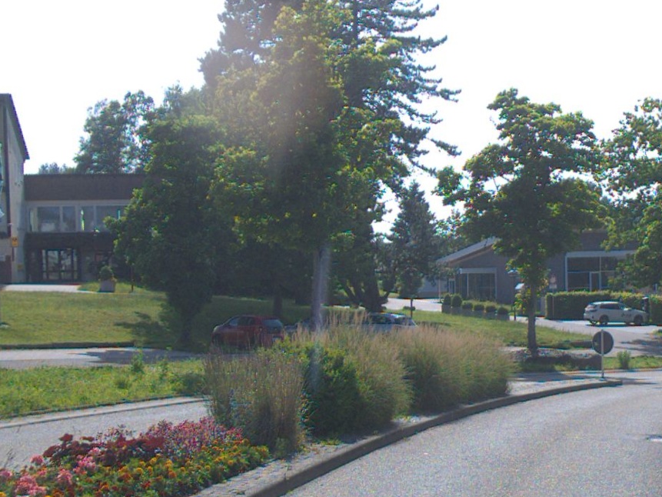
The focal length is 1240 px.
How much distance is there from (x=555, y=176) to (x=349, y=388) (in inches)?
1182

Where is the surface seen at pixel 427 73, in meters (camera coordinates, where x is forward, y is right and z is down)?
(76.27, 5.92, -10.21)

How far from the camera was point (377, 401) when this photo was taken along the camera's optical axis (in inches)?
612

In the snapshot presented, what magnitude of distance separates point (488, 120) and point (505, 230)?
15.0 feet

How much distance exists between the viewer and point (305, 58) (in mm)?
29532

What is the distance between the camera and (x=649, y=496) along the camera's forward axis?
10607 millimetres

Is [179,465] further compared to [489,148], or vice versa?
[489,148]

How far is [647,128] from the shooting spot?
73718 millimetres

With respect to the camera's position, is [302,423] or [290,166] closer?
[302,423]

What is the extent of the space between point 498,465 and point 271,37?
20.5m

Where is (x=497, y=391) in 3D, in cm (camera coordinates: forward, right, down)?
(2315, 313, 258)

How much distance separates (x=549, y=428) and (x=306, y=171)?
13.0 metres

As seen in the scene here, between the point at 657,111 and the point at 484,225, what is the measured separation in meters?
33.2

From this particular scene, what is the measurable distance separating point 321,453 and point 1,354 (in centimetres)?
3660

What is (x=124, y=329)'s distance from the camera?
55.6 meters

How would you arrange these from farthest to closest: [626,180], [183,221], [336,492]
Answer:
[626,180] > [183,221] > [336,492]

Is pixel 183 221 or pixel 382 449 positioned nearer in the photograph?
pixel 382 449

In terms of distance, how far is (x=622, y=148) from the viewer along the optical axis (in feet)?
241

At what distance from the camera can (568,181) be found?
4334 centimetres

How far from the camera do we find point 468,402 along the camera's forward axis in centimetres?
2088

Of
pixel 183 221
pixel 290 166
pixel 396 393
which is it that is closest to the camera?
pixel 396 393

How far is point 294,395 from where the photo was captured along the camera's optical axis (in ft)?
42.7

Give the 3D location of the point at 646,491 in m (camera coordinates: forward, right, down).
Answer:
(10.72, 2.78, 2.05)
